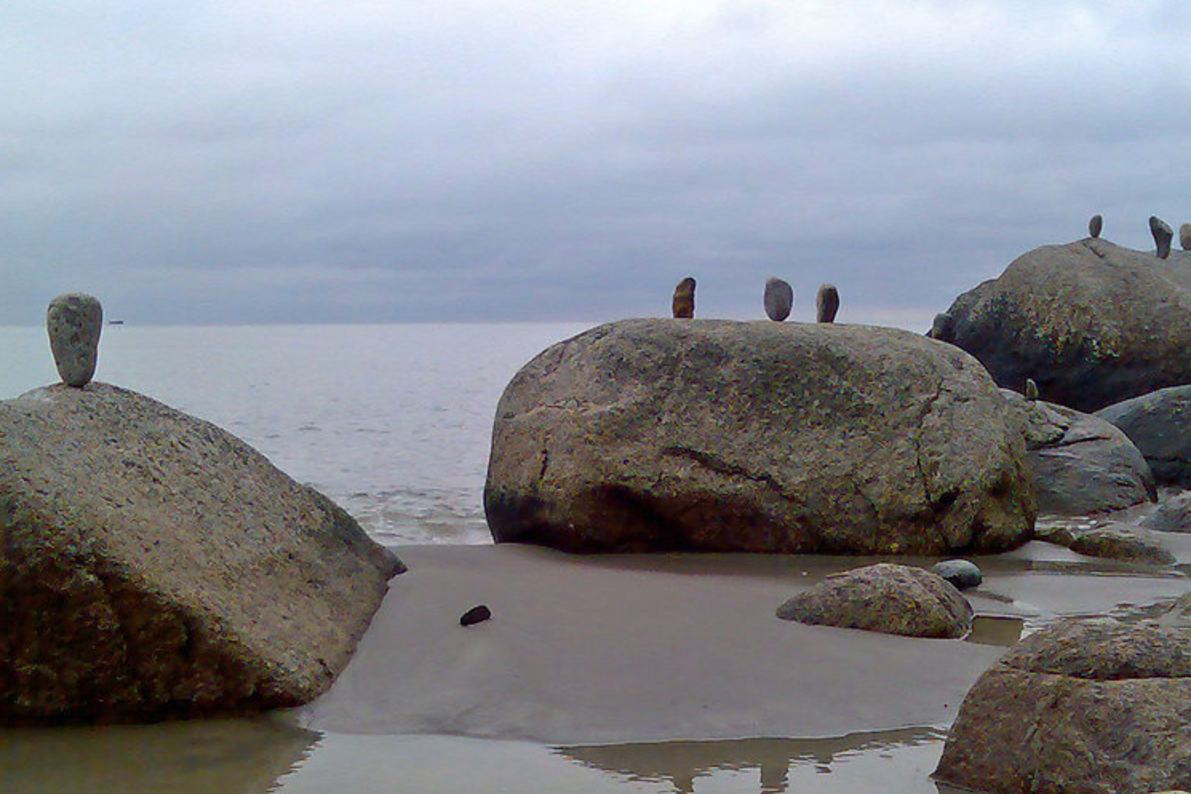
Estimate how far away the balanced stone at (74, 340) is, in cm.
554.7
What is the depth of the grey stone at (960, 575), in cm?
673.8
